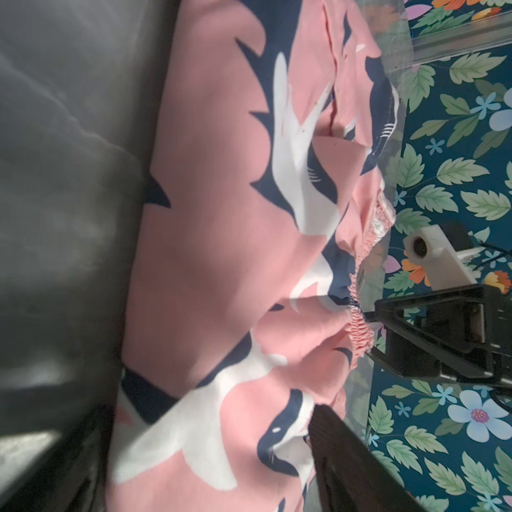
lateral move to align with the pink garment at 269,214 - 2 cm to the right
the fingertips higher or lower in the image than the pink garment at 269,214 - lower
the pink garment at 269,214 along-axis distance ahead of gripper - 3 cm
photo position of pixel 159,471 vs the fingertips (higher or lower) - lower
